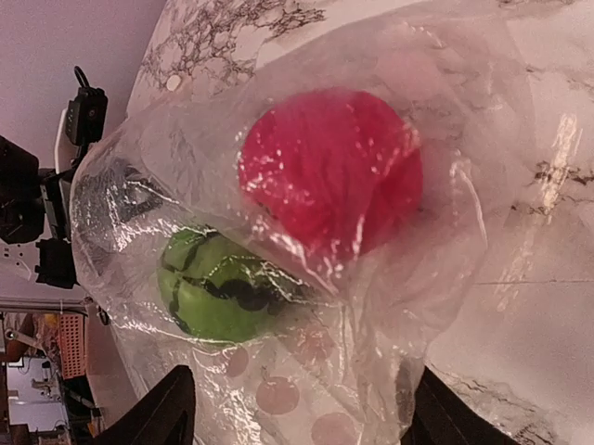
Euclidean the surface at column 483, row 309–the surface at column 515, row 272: 2.2 centimeters
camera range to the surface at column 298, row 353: 18.5 centimeters
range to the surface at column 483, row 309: 11.8 centimeters
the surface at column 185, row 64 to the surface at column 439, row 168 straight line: 37.4 centimeters
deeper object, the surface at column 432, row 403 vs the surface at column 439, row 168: the surface at column 439, row 168
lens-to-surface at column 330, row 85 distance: 19.3 centimeters
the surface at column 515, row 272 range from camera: 11.0 centimeters
